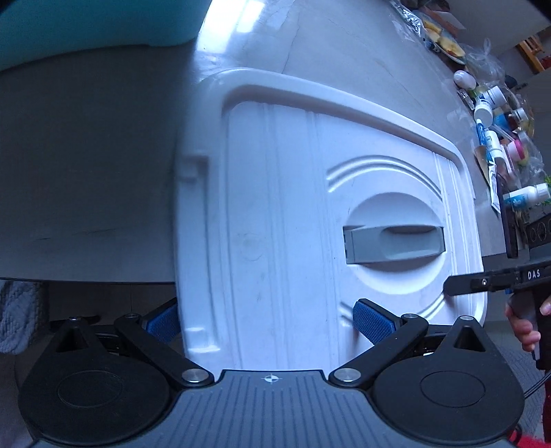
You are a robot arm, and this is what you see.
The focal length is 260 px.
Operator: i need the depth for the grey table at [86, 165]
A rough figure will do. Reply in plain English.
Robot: I'd estimate 10 centimeters.
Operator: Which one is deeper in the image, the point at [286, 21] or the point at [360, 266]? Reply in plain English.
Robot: The point at [286, 21], it's more distant.
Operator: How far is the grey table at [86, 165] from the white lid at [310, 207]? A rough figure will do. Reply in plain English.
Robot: It's about 12 centimeters.
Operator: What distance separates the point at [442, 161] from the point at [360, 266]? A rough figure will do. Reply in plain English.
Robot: I get 17 centimeters.
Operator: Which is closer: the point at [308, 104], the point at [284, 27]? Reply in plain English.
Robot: It's the point at [308, 104].
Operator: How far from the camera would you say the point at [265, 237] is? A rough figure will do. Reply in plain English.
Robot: The point at [265, 237] sits about 13 centimeters away.
